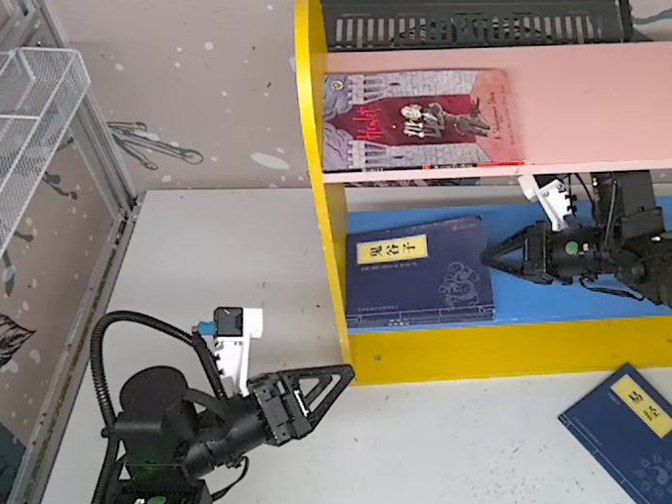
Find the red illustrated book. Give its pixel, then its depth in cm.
(438, 116), 72.4 cm
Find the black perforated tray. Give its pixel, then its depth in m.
(545, 9), 0.957 m
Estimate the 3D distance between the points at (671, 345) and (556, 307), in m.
0.244
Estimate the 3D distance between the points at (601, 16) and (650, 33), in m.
0.132
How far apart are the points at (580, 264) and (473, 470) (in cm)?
30.7
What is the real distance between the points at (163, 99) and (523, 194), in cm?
61.6
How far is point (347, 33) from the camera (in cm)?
94.5
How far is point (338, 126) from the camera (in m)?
0.714
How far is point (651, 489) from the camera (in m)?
0.886
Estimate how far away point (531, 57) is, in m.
0.814
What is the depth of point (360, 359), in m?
1.004
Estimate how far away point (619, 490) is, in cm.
89.6
